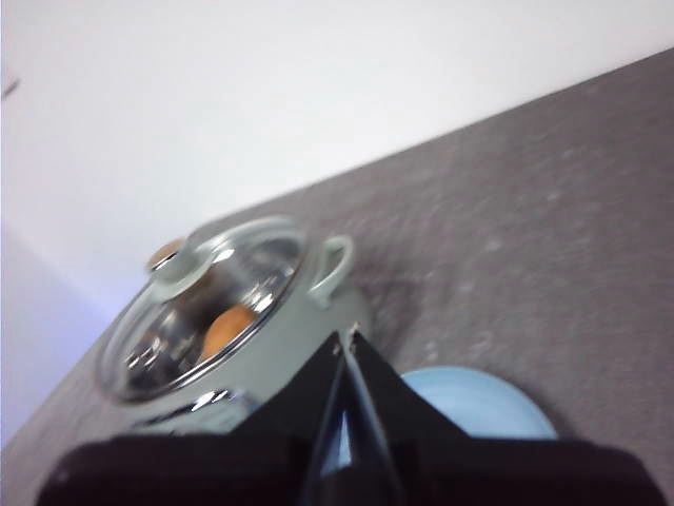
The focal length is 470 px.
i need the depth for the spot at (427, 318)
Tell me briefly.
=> Somewhere near 47.2 centimeters.
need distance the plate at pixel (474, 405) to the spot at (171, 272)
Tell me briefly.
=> Just about 27.8 centimeters.
